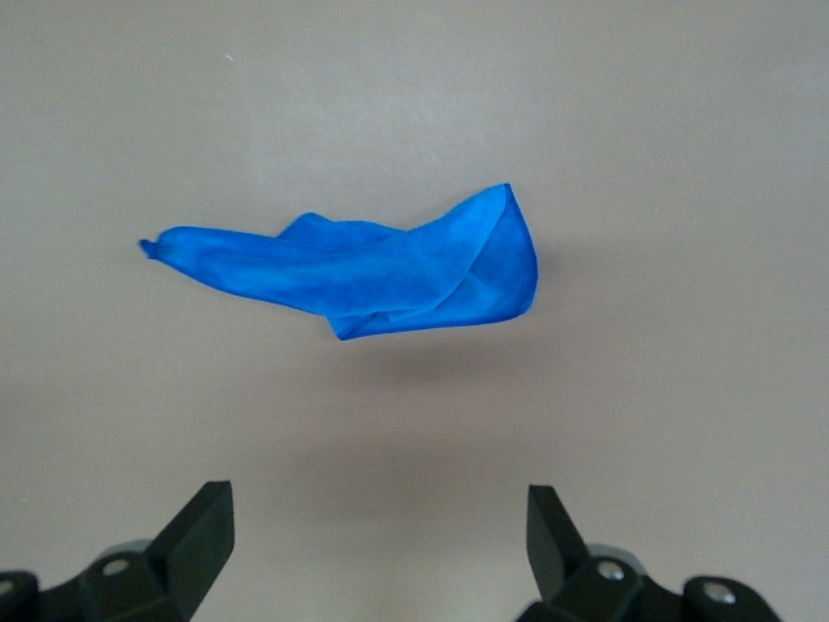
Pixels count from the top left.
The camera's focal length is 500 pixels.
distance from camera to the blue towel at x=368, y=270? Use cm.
43 cm
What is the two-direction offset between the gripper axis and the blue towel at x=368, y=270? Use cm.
3 cm to the left, then 7 cm up
